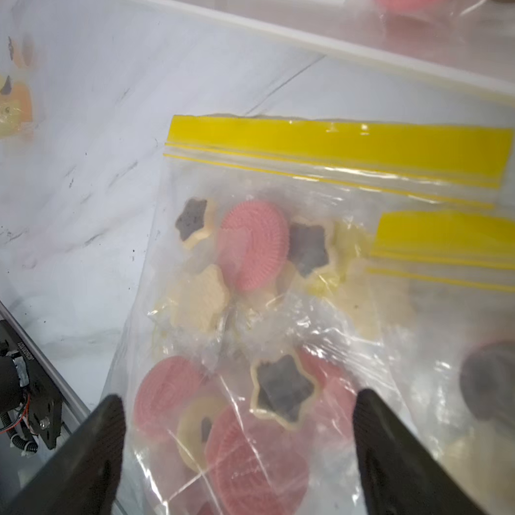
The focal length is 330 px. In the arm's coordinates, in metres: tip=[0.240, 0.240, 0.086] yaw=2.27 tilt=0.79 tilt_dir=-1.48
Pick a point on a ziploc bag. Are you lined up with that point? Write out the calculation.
Ziploc bag: pixel (250, 351)
Going straight down, the gripper lands at: (337, 345)
Gap right in the image ≈ -0.049 m
Gap up in the image ≈ -0.013 m
Image right, in the arm's axes = (cos(yaw), sin(yaw)) = (cos(2.27), sin(2.27)) = (-0.644, 0.765)
Image up, in the arm's axes = (-sin(yaw), cos(yaw)) = (-0.765, -0.644)
Move = gap right × image right + gap up × image up = -0.049 × (-0.644, 0.765) + (-0.013) × (-0.765, -0.644) = (0.042, -0.029) m
Goal = tip + move = (0.240, 0.240) + (0.042, -0.029) = (0.282, 0.211) m
Length of the move = √(0.042² + (-0.029)²) = 0.051 m
Lined up (within 0.02 m)? 0.051 ≥ 0.02, so no
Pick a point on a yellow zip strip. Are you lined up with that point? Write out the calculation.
Yellow zip strip: pixel (243, 167)
Going straight down, the gripper lands at: (337, 345)
Gap right in the image ≈ -0.054 m
Gap up in the image ≈ 0.081 m
Image right, in the arm's axes = (cos(yaw), sin(yaw)) = (cos(2.27), sin(2.27)) = (-0.644, 0.765)
Image up, in the arm's axes = (-sin(yaw), cos(yaw)) = (-0.765, -0.644)
Move = gap right × image right + gap up × image up = -0.054 × (-0.644, 0.765) + 0.081 × (-0.765, -0.644) = (-0.027, -0.093) m
Goal = tip + move = (0.240, 0.240) + (-0.027, -0.093) = (0.213, 0.147) m
Length of the move = √((-0.027)² + (-0.093)²) = 0.097 m
Lined up (within 0.02 m)? 0.097 ≥ 0.02, so no
